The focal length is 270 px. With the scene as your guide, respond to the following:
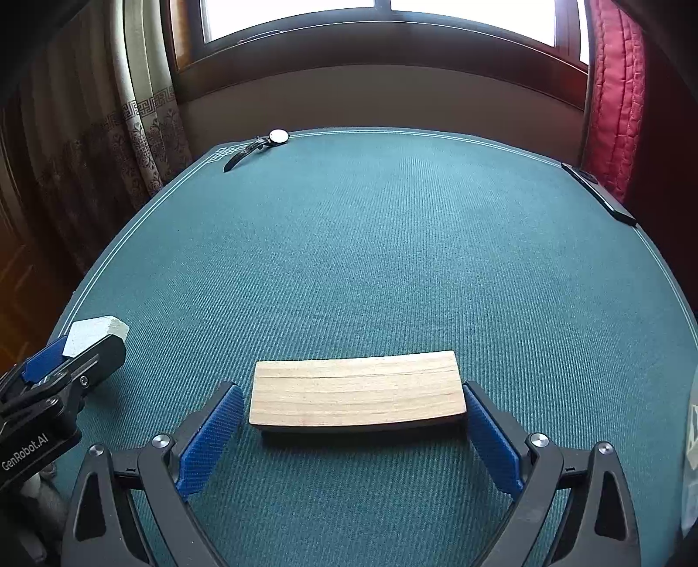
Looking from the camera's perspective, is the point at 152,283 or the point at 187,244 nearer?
the point at 152,283

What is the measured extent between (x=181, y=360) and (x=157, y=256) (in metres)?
0.135

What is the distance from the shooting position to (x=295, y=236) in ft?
0.642

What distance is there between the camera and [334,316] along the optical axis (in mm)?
149

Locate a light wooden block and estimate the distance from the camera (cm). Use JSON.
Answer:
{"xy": [356, 388], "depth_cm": 10.6}

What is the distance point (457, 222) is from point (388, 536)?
8.32 inches

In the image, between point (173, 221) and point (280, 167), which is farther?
point (280, 167)

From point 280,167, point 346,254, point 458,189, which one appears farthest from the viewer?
point 280,167

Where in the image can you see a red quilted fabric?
[614, 95]

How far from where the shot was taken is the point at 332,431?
0.325ft

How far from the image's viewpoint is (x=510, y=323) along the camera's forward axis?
0.137 metres

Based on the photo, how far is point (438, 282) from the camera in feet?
0.522

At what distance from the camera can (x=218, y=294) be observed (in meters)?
0.166

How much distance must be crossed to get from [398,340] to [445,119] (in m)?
0.561

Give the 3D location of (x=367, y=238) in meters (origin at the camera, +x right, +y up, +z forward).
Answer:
(0.012, 0.049, 0.188)

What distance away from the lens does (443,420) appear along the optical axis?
0.098 meters

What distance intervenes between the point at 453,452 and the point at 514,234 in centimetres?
17.6

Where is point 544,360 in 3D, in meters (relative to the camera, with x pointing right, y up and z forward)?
(0.109, -0.030, 0.121)

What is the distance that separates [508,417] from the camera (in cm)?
7.8
